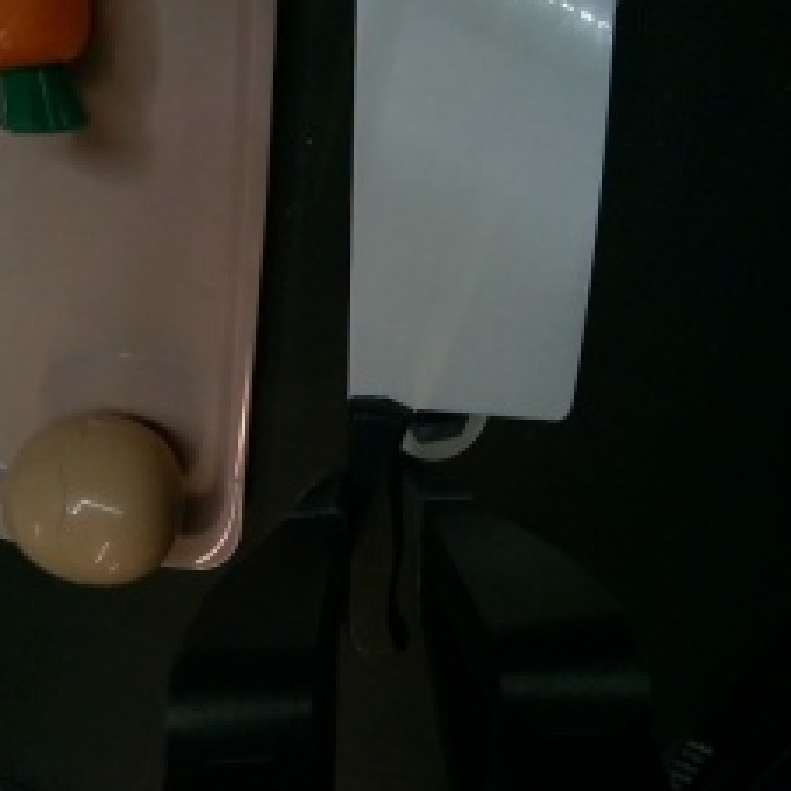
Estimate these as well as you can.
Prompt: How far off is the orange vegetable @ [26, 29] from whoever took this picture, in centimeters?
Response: 12.2 cm

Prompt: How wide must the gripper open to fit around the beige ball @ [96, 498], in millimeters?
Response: 52 mm

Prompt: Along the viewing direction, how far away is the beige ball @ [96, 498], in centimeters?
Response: 16.2 cm

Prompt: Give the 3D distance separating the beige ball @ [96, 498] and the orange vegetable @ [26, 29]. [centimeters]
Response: 9.2 cm

